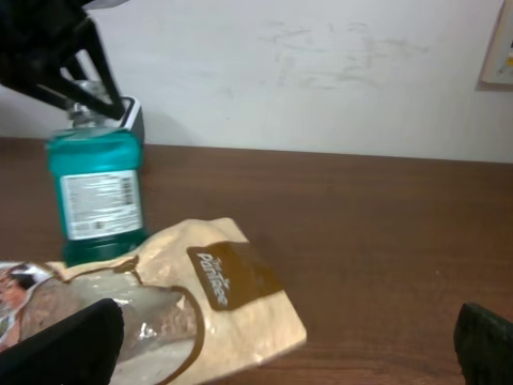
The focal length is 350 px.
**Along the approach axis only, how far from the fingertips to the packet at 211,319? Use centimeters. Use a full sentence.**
The along-axis distance from the fingertips to the packet at 211,319 works out to 12.7 cm.

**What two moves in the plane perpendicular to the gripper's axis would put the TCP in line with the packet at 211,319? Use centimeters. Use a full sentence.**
To point right at the packet at 211,319, I need to shift 5.9 cm left and 12.6 cm down.

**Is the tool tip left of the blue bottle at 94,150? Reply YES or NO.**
NO

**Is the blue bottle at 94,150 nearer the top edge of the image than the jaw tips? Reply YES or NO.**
YES.

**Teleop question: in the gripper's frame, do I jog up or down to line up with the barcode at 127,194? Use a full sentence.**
In the gripper frame, pointing straight at the barcode at 127,194 requires the gripper to move down.

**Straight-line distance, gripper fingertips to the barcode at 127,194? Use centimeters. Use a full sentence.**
From the fingertips, the distance to the barcode at 127,194 comes to 26.0 cm.

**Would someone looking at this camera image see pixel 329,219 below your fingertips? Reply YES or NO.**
NO.

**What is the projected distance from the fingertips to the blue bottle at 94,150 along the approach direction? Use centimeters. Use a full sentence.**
The approach depth from the fingertips to the blue bottle at 94,150 is about 20.3 cm.

